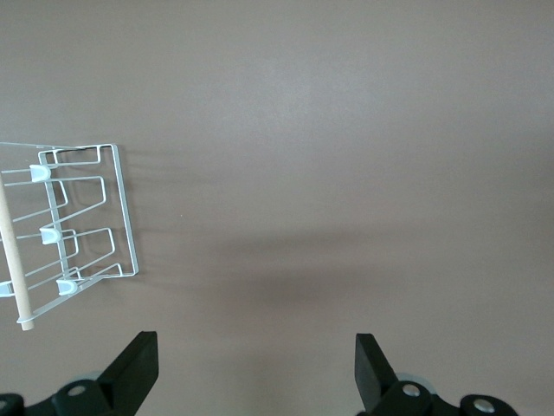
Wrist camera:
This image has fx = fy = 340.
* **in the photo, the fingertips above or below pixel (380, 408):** above
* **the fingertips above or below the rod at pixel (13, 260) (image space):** below
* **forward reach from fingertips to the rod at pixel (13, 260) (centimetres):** 25.1
